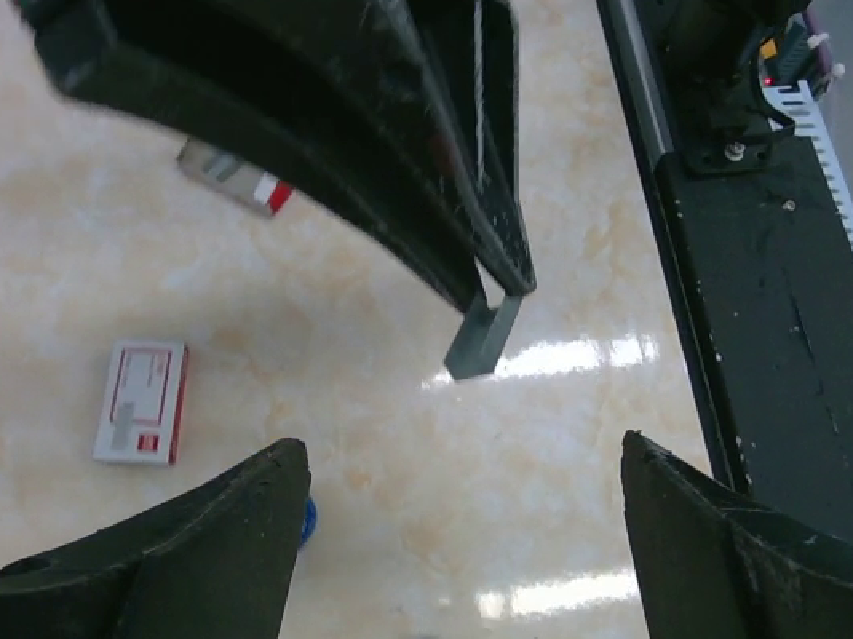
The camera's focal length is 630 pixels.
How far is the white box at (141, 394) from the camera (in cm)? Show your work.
Real span ≈ 6.7 cm
Edge pixels: (134, 462), (148, 341)
Apparent span = sqrt((148 - 134)^2 + (462 - 341)^2) = 122 px
Depth = focal length * real span / apparent span = 630 * 6.7 / 122 = 34.6 cm
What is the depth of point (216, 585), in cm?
9.7
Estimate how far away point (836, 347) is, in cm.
39.3
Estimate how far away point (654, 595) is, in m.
0.120
